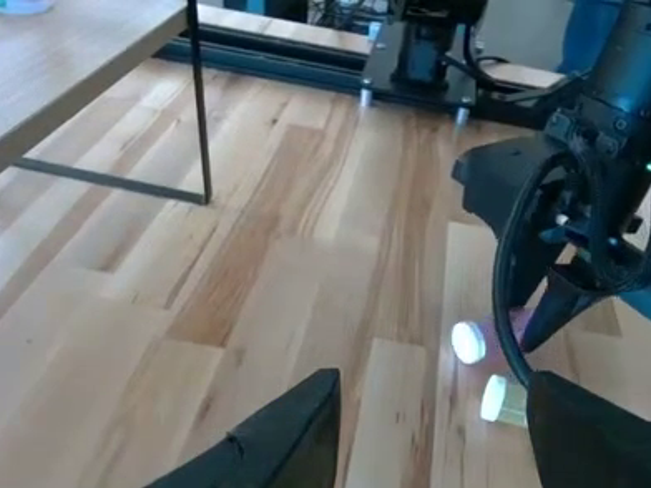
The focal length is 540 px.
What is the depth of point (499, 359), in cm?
35.1
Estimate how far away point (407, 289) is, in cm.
38.6
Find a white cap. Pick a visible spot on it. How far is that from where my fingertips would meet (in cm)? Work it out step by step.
Where the fingertips would meet: pixel (445, 397), depth ≈ 11.0 cm
White cap: pixel (467, 334), depth ≈ 34.1 cm
Ahead = object depth − fingertip depth = 34.1 − 11.0 = 23.1 cm
Right of the fingertips ≈ 3.5 cm
Down from the fingertips ≈ 0.1 cm
Straight-line distance = √(ahead² + right² + down²) = √(23.1² + 3.5² + 0.1²) = 23.4 cm
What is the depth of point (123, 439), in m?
0.275
